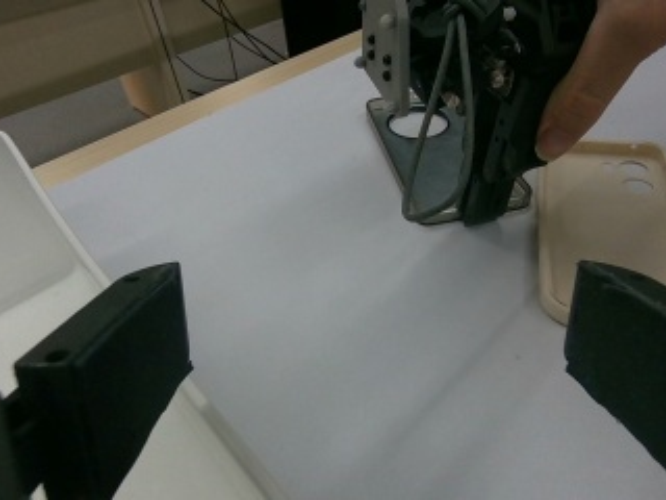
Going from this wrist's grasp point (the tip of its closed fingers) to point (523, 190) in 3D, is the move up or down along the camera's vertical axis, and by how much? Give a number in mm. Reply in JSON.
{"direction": "up", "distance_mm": 48}

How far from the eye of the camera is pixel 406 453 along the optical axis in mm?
187

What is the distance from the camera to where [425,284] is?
0.26m

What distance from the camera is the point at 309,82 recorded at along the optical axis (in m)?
0.48

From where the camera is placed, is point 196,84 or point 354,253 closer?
point 354,253

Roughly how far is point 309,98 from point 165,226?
0.688ft

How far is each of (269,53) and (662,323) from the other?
218.1 cm

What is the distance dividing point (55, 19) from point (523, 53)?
1.61m

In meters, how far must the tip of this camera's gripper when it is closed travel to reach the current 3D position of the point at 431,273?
0.16

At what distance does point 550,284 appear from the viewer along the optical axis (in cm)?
24.0

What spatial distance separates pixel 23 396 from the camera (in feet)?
0.20

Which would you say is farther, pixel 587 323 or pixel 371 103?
pixel 371 103

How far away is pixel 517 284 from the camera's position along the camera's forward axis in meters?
0.25

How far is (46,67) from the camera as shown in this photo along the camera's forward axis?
1416 mm

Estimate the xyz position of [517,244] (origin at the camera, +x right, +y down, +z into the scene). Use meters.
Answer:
(0.113, -0.003, 0.274)

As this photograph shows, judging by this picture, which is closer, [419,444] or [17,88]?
[419,444]

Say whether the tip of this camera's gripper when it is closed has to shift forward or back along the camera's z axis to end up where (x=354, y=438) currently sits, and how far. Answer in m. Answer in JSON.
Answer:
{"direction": "forward", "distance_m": 0.081}

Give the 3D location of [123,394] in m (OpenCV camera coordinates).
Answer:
(-0.033, 0.023, 0.071)

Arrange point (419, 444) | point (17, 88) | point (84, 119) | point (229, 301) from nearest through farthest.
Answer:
point (419, 444), point (229, 301), point (17, 88), point (84, 119)

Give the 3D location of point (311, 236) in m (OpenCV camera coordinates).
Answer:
(-0.014, -0.009, 0.297)

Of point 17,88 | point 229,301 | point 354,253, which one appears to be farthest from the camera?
point 17,88

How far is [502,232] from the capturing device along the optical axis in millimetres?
284

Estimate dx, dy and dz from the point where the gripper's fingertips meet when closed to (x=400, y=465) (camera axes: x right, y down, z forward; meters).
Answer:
(0.016, 0.081, 0.071)

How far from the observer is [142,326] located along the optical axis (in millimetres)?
77

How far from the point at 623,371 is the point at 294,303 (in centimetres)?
19.2

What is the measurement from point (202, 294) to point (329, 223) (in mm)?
95
